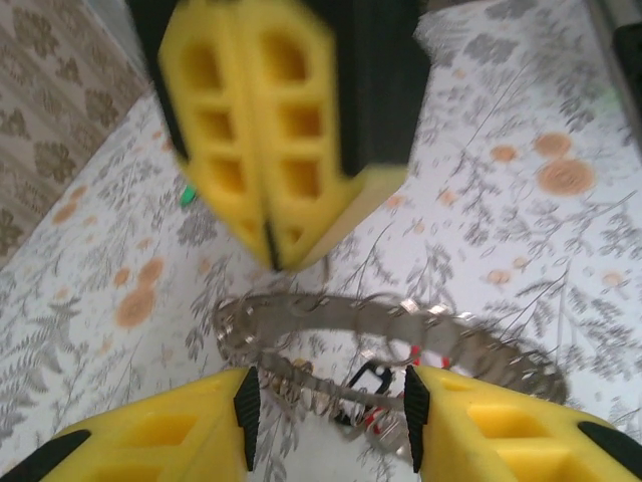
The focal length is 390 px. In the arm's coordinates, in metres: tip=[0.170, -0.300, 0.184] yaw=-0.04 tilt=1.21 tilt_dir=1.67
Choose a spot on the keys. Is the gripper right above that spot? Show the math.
Keys: pixel (376, 387)
Where the gripper would land: below the image
Offset right in the image ≈ -0.028 m
Offset up in the image ≈ 0.064 m
Image right, in the arm's axes = (cos(yaw), sin(yaw)) = (cos(-0.04), sin(-0.04)) = (0.999, -0.040)
Image up, in the arm's axes = (-sin(yaw), cos(yaw)) = (0.040, 0.999)
Move = offset right × image right + offset up × image up = -0.028 × (0.999, -0.040) + 0.064 × (0.040, 0.999) = (-0.025, 0.065) m
New position = tip + move = (0.170, -0.300) + (-0.025, 0.065) = (0.145, -0.235) m
Length of the move = √((-0.025)² + 0.065²) = 0.070 m
Lined up (within 0.02 m)? 0.070 ≥ 0.02, so no
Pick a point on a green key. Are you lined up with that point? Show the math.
Green key: pixel (187, 196)
Where the gripper would land: below the image
Offset right in the image ≈ -0.230 m
Offset up in the image ≈ 0.312 m
Image right, in the arm's axes = (cos(yaw), sin(yaw)) = (cos(-0.04), sin(-0.04)) = (0.999, -0.040)
Image up, in the arm's axes = (-sin(yaw), cos(yaw)) = (0.040, 0.999)
Move = offset right × image right + offset up × image up = -0.230 × (0.999, -0.040) + 0.312 × (0.040, 0.999) = (-0.217, 0.321) m
New position = tip + move = (0.170, -0.300) + (-0.217, 0.321) = (-0.047, 0.021) m
Length of the move = √((-0.217)² + 0.321²) = 0.387 m
Lined up (within 0.02 m)? 0.387 ≥ 0.02, so no
